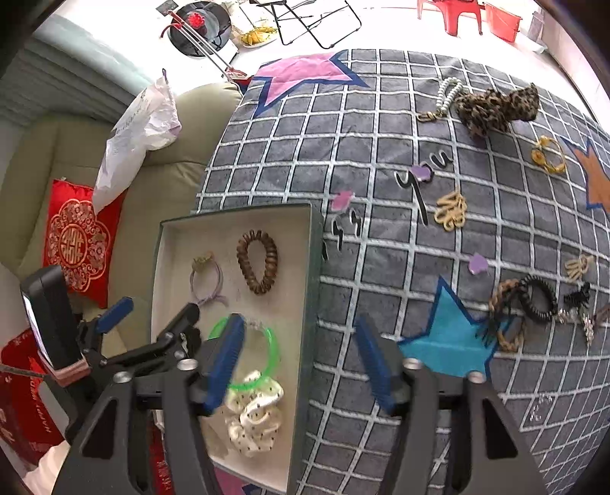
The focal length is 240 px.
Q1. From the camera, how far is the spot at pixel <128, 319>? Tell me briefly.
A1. Maybe 480 mm.

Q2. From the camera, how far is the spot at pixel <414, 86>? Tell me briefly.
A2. Maybe 205 mm.

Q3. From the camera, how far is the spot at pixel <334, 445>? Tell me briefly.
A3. Maybe 174 mm.

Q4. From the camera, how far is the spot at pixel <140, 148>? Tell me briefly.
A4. Maybe 398 mm.

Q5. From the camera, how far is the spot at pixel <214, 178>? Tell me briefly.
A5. Maybe 287 mm.

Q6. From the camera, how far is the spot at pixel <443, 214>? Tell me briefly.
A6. Maybe 177 mm.

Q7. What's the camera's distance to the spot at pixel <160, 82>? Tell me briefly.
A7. Estimated at 362 mm.

